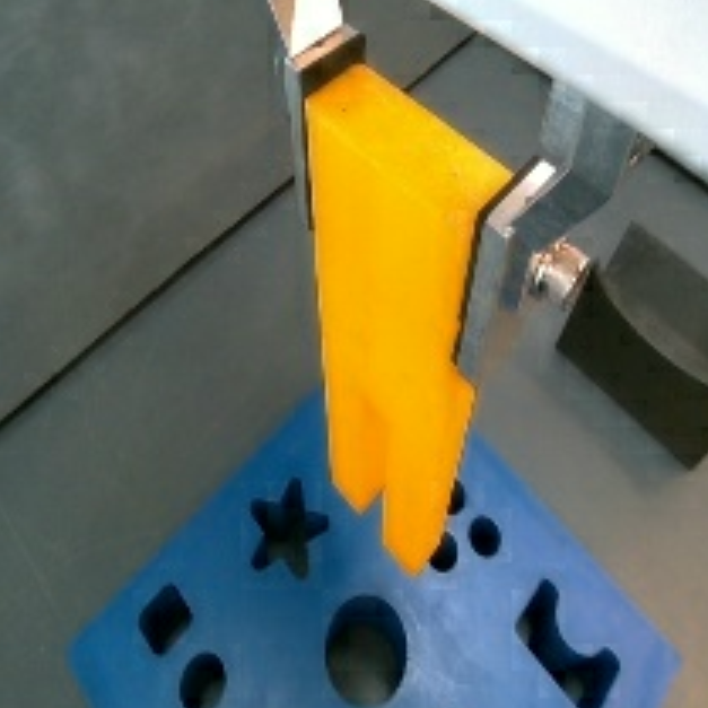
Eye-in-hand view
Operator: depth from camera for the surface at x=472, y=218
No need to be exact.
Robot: ~0.11 m
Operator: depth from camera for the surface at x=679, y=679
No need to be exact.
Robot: ~0.31 m
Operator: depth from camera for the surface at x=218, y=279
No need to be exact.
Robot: ~0.43 m
